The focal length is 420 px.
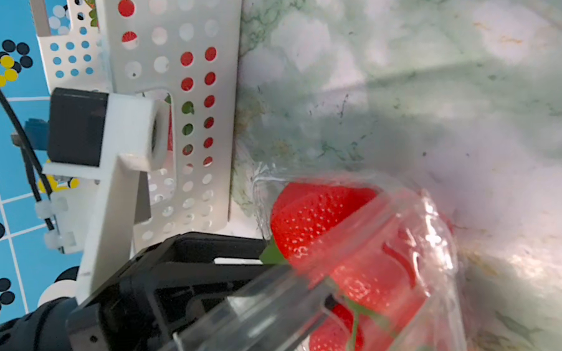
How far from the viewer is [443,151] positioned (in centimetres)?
15.3

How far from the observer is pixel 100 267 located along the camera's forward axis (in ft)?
0.599

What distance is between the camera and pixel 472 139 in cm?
14.3

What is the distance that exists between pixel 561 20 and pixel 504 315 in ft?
0.293

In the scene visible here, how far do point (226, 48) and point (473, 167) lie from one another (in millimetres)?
149

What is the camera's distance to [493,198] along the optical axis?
0.142 metres

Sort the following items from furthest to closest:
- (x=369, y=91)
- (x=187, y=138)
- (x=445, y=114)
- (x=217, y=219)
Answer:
1. (x=217, y=219)
2. (x=187, y=138)
3. (x=369, y=91)
4. (x=445, y=114)

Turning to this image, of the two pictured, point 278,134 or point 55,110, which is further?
point 278,134

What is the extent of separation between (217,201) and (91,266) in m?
0.135

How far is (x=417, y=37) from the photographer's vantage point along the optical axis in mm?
151

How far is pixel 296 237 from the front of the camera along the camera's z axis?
17.2 centimetres

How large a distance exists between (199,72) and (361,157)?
0.109 meters

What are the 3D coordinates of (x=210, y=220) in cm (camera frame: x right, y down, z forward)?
(-5.2, 3.1, 30.8)

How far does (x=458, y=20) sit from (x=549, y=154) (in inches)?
1.86

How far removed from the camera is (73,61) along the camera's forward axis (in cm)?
44.2

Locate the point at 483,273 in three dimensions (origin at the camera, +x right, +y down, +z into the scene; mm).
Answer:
(71, 32, 151)

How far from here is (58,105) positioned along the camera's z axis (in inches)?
6.82

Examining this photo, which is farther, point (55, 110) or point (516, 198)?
point (55, 110)

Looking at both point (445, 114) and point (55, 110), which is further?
point (55, 110)

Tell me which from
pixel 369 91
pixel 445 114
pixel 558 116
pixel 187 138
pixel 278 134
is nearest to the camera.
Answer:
pixel 558 116

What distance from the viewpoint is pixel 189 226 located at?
29.8 cm

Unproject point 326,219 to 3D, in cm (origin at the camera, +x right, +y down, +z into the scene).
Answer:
(1.7, 1.6, 16.3)

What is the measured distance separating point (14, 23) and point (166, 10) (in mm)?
538
